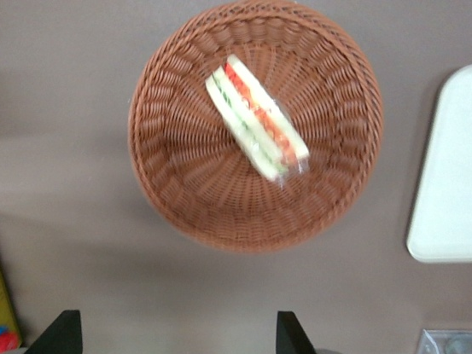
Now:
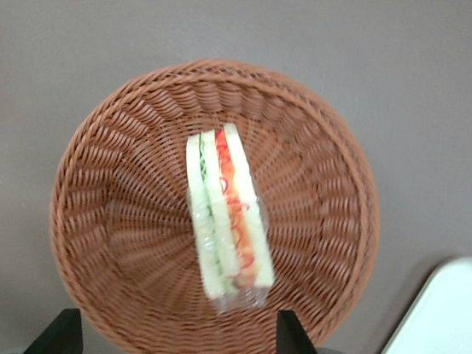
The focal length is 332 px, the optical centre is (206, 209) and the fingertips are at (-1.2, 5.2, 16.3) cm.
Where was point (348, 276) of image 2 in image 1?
[367, 125]
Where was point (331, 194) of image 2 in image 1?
[329, 69]
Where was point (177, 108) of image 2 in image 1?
[186, 64]
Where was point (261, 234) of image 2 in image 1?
[287, 123]
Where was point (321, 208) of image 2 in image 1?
[327, 84]
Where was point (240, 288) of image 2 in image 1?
[288, 164]
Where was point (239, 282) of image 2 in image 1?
[285, 161]
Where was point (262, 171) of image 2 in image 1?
[269, 78]
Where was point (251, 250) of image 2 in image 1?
[284, 136]
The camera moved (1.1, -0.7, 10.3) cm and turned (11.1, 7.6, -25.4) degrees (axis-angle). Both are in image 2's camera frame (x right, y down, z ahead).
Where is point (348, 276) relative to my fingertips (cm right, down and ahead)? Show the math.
In image 1: (367, 125)
Lens distortion: small
Without the rotation = (367, 125) rotated by (-11.1, -7.6, 25.4) degrees = (321, 254)
Parallax in x = 321 - 348 = -27 px
Pixels from centre = 321 - 206 = 115 px
Depth = (focal length * move right - pixels from centre * move ahead) / parallax = (332 * 1.1 - 115 * 10.3) / (-27) = (365.2 - 1184.5) / (-27) = -819.3 / (-27) = 30.3 cm
Right of the camera = (x - centre x) * depth / focal length = (348 - 206) * 30.3 / 332 = 13.0 cm
Down from the camera = (y - centre y) * depth / focal length = (276 - 209) * 30.3 / 332 = 6.1 cm
From the fingertips = (right, down, depth) - fingertips = (13.0, 6.1, 30.3) - (-1.2, 5.2, 16.3) = (14.2, 0.9, 14.0) cm
Would the fingertips close on that exact spot? no
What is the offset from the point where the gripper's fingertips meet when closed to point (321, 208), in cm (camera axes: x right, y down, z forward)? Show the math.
In image 1: (327, 84)
Lens distortion: small
Without the rotation = (327, 84) rotated by (-11.1, -7.6, 25.4) degrees = (302, 204)
Parallax in x = 302 - 321 = -19 px
Pixels from centre = 302 - 206 = 96 px
Depth = (focal length * move right - pixels from centre * move ahead) / parallax = (332 * 1.1 - 96 * 10.3) / (-19) = (365.2 - 988.8) / (-19) = -623.6 / (-19) = 32.8 cm
Right of the camera = (x - centre x) * depth / focal length = (321 - 206) * 32.8 / 332 = 11.4 cm
Down from the camera = (y - centre y) * depth / focal length = (208 - 209) * 32.8 / 332 = -0.1 cm
From the fingertips = (right, down, depth) - fingertips = (11.4, -0.1, 32.8) - (-1.2, 5.2, 16.3) = (12.6, -5.3, 16.5) cm
Would the fingertips close on that exact spot? no
